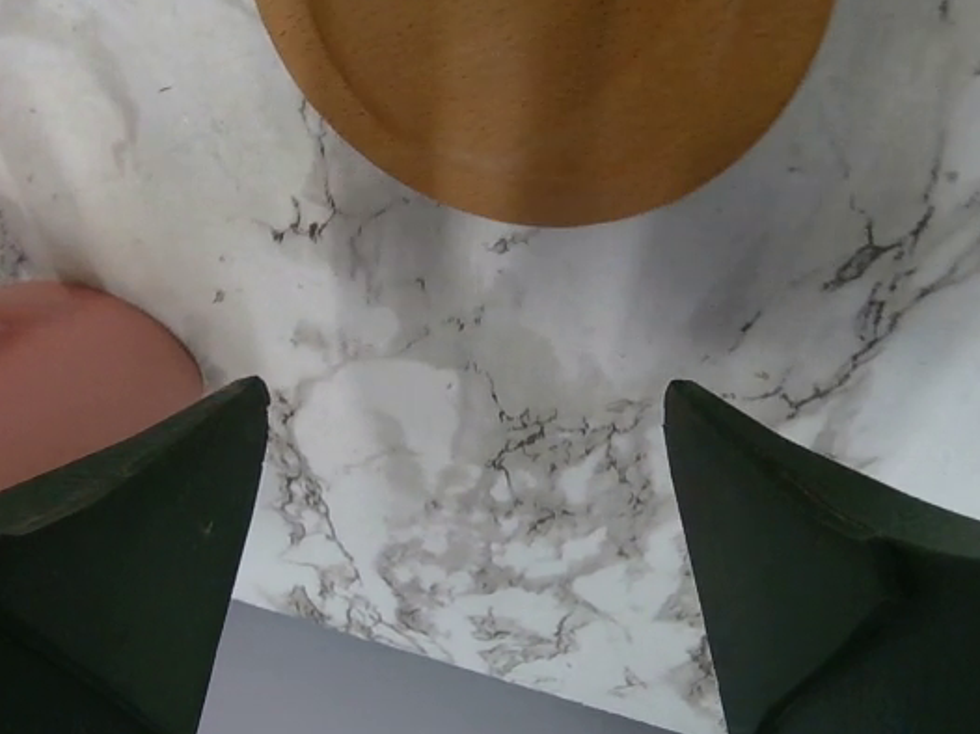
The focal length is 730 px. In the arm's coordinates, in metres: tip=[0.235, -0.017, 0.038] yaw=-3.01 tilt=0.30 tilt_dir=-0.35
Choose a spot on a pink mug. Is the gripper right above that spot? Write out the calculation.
Pink mug: pixel (58, 371)
Where the gripper would land: (499, 309)
Offset right in the image ≈ -0.103 m
Offset up in the image ≈ -0.018 m
Image right, in the arm's axes = (cos(yaw), sin(yaw)) = (cos(-3.01), sin(-3.01)) = (-0.991, -0.131)
Image up, in the arm's axes = (-sin(yaw), cos(yaw)) = (0.131, -0.991)
Move = offset right · image right + offset up · image up = -0.103 · (-0.991, -0.131) + (-0.018) · (0.131, -0.991) = (0.100, 0.031) m
New position = tip + move = (0.235, -0.017) + (0.100, 0.031) = (0.335, 0.014) m
Distance to move = √(0.100² + 0.031²) = 0.105 m
Lined up (within 0.02 m)? 0.105 ≥ 0.02, so no
